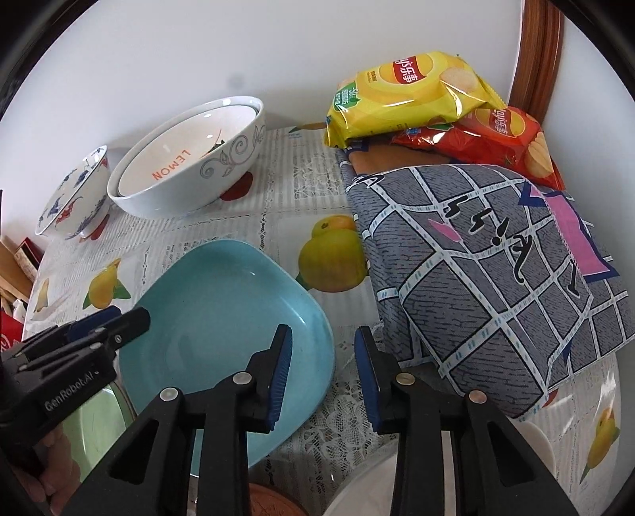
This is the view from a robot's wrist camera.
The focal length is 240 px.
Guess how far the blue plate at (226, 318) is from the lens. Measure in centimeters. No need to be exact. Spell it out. Sixteen centimetres.
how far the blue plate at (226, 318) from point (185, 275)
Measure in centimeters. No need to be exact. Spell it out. Five centimetres.
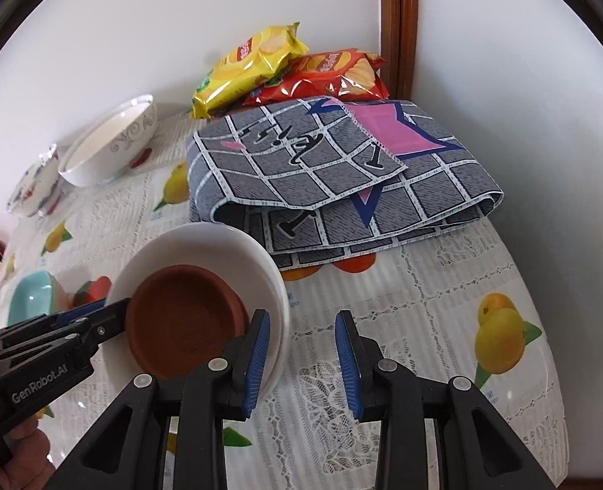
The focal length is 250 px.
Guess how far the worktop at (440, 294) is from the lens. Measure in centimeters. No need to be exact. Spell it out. Seventeen centimetres.
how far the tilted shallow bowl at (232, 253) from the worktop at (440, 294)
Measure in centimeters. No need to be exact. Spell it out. Fifteen centimetres.
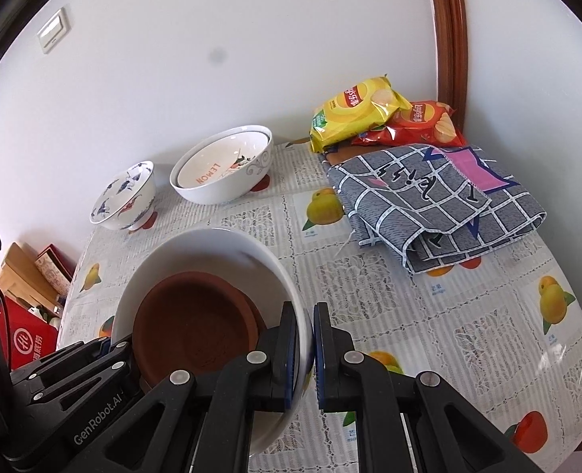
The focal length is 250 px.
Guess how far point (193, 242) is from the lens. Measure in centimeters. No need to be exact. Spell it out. Fourteen centimetres.
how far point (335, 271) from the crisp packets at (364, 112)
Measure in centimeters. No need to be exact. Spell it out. Twenty-six centimetres.
